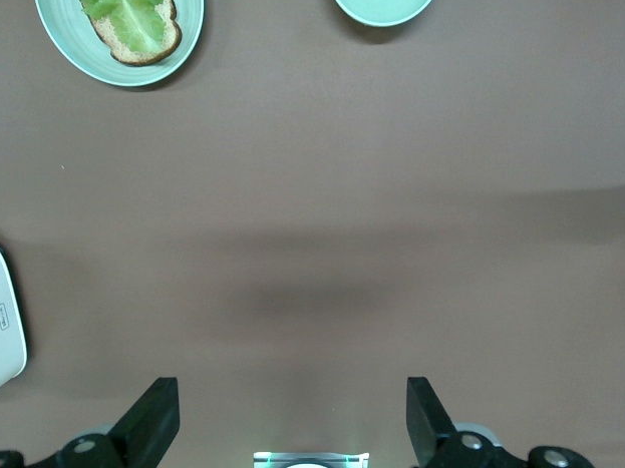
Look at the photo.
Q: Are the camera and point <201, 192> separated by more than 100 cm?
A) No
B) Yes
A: A)
